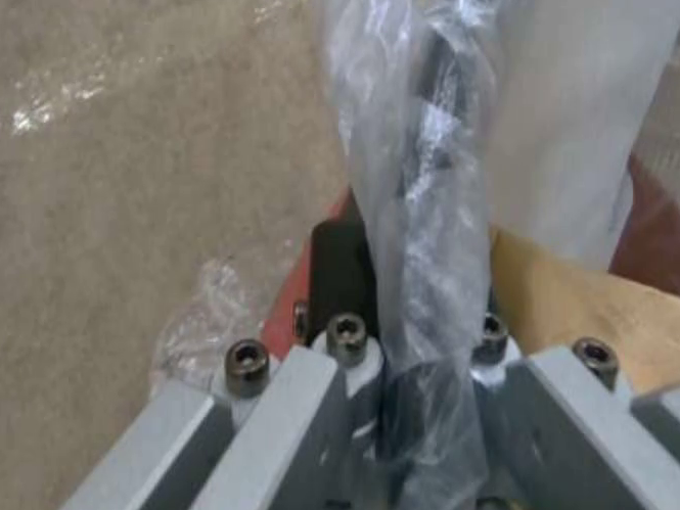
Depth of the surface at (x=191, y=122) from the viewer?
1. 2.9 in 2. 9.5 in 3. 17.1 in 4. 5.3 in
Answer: 3. 17.1 in
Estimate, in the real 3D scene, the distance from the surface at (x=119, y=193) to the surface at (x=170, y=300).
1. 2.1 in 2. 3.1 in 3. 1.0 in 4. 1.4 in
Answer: 2. 3.1 in
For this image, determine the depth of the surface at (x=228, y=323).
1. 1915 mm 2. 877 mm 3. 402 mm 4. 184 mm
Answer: 3. 402 mm
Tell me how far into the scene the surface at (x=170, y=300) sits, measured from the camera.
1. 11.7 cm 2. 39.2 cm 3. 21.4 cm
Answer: 2. 39.2 cm
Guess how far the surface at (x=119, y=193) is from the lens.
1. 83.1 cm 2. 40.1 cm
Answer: 2. 40.1 cm
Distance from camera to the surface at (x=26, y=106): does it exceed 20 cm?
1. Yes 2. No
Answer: 1. Yes
